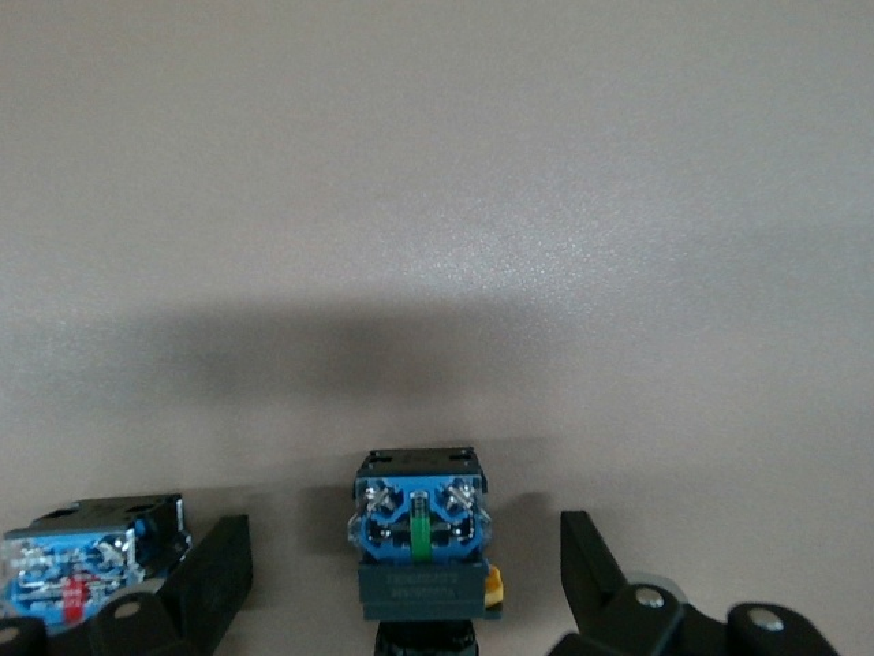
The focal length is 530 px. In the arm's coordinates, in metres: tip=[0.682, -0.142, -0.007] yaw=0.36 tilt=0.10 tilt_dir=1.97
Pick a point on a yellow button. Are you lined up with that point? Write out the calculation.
Yellow button: at (493, 588)
Spot straight below the gripper: (405, 522)
Error right in the image ≈ 0.026 m
Error up in the image ≈ -0.012 m
Image right, in the arm's axes = (cos(yaw), sin(yaw)) = (cos(0.36), sin(0.36)) = (0.936, 0.352)
Image up, in the arm's axes = (-sin(yaw), cos(yaw)) = (-0.352, 0.936)
Move = error right * image right + error up * image up = 0.026 * (0.936, 0.352) + (-0.012) * (-0.352, 0.936) = (0.029, -0.002) m
Goal = tip + move = (0.682, -0.142) + (0.029, -0.002) = (0.711, -0.144) m
Distance to move = sqrt(0.029^2 + (-0.002)^2) = 0.029 m
Lined up (within 0.02 m)? 0.029 >= 0.02, so no
